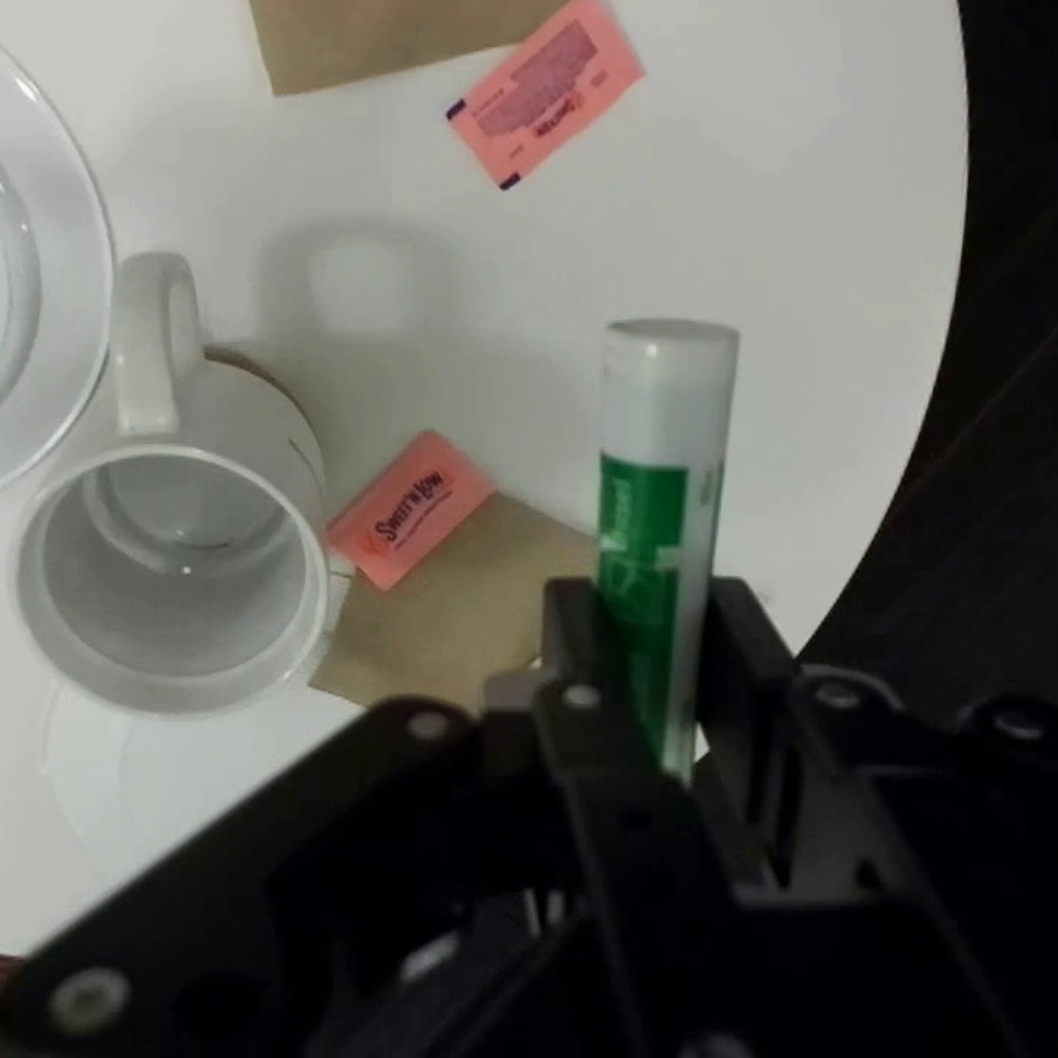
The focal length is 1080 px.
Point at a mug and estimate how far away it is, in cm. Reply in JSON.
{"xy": [168, 548], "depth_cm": 41.0}
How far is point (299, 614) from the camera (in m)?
0.34
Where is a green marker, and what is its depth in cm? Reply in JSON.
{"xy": [670, 357], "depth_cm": 14.5}
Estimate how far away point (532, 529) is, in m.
0.43
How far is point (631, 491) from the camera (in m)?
0.15
